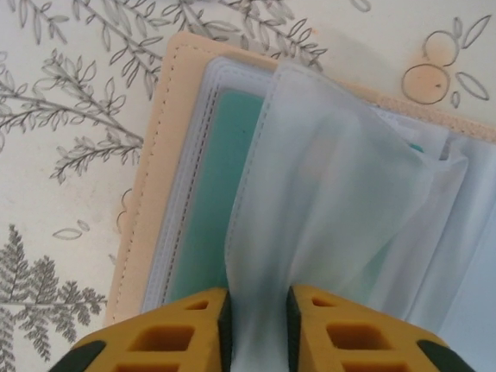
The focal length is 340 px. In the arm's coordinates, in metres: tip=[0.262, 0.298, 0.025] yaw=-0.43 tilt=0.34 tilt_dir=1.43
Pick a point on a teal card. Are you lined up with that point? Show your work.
Teal card: at (207, 198)
Going straight down, the gripper lands at: (261, 297)
Offset right in the picture ≈ -0.016 m
Offset up in the picture ≈ 0.028 m
Picture right, in the arm's axes = (cos(yaw), sin(yaw)) = (cos(-0.43), sin(-0.43)) = (0.909, -0.417)
Picture up, in the arm's axes = (-sin(yaw), cos(yaw)) = (0.417, 0.909)
Move = offset right * picture right + offset up * picture up = -0.016 * (0.909, -0.417) + 0.028 * (0.417, 0.909) = (-0.003, 0.032) m
New position = tip + move = (0.262, 0.298) + (-0.003, 0.032) = (0.259, 0.330) m
Length of the move = sqrt((-0.003)^2 + 0.032^2) = 0.032 m
Lined up (within 0.02 m)? 0.032 >= 0.02, so no
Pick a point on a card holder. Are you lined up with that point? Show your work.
Card holder: at (148, 172)
Going straight down, the gripper lands at: (261, 297)
Offset right in the picture ≈ -0.035 m
Offset up in the picture ≈ 0.036 m
Picture right, in the arm's axes = (cos(yaw), sin(yaw)) = (cos(-0.43), sin(-0.43)) = (0.909, -0.417)
Picture up, in the arm's axes = (-sin(yaw), cos(yaw)) = (0.417, 0.909)
Move = offset right * picture right + offset up * picture up = -0.035 * (0.909, -0.417) + 0.036 * (0.417, 0.909) = (-0.017, 0.047) m
New position = tip + move = (0.262, 0.298) + (-0.017, 0.047) = (0.245, 0.345) m
Length of the move = sqrt((-0.017)^2 + 0.047^2) = 0.050 m
Lined up (within 0.02 m)? 0.050 >= 0.02, so no
